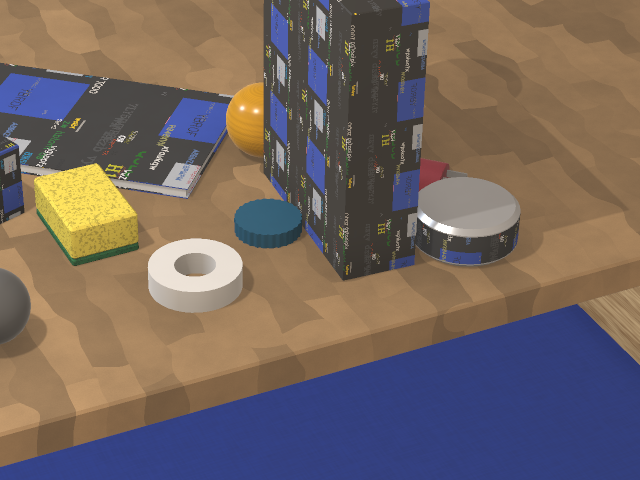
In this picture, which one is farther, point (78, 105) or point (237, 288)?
point (78, 105)

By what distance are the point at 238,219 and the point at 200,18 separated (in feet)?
1.27

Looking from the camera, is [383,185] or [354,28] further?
[383,185]

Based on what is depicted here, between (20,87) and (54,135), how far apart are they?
0.09 meters

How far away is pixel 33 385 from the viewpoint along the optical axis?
1221mm

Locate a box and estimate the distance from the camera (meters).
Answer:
(348, 124), 1.258 meters

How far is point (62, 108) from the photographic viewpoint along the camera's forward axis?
153.2cm

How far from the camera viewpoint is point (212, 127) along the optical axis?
59.42 inches

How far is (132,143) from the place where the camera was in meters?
1.48

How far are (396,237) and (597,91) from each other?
35.7cm

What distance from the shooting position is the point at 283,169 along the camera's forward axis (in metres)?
1.41

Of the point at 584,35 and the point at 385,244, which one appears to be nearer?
the point at 385,244

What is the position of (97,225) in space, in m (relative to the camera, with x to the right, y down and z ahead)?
(-0.171, -0.011, 1.334)

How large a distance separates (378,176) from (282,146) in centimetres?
13.6

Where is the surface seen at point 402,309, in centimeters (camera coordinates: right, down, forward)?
(6.2, 5.2, 130.6)

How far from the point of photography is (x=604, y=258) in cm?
136.9

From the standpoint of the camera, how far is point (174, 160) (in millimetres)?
1462

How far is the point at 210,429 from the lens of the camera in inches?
90.82
